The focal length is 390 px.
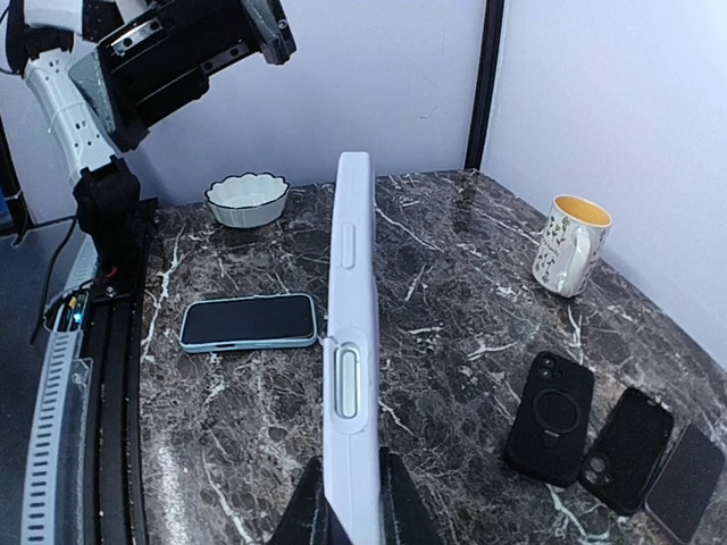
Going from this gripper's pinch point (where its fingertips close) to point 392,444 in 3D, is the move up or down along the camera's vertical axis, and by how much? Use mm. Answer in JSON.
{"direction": "down", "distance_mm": 98}

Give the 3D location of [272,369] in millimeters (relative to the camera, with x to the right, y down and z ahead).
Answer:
(-81, 97, 379)

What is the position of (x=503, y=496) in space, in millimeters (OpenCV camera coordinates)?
(127, 187, 273)

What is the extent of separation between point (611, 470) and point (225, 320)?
429mm

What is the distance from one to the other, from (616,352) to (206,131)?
0.743 metres

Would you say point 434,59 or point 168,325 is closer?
point 168,325

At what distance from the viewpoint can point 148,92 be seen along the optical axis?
0.677 ft

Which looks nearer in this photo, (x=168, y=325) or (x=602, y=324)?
(x=168, y=325)

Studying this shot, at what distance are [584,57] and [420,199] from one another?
0.417 meters

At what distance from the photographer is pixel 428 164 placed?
877 mm

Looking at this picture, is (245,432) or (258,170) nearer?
(245,432)

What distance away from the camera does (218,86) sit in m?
0.614

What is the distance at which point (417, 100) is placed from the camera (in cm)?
77.4

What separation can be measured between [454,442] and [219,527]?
0.699 feet

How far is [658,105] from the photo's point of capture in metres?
0.434

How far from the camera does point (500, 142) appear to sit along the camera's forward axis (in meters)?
0.813

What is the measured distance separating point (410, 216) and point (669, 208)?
43.8cm

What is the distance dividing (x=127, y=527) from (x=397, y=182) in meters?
0.717

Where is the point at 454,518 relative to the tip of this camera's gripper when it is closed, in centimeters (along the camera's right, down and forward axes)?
(8.1, 14.3, 16.7)

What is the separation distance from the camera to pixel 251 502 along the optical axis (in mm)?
266

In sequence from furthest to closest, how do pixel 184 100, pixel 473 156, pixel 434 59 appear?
pixel 473 156 → pixel 434 59 → pixel 184 100

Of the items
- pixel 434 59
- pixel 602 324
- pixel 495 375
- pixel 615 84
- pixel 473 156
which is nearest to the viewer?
pixel 495 375

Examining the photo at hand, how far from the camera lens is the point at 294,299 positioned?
45.0 centimetres

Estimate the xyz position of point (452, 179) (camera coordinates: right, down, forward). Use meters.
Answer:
(0.213, -0.198, 0.794)

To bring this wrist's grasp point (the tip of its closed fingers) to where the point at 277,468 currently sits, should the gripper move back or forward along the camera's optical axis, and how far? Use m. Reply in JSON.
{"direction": "forward", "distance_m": 0.200}

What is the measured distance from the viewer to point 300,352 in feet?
1.315

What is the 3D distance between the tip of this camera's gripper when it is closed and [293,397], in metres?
0.274
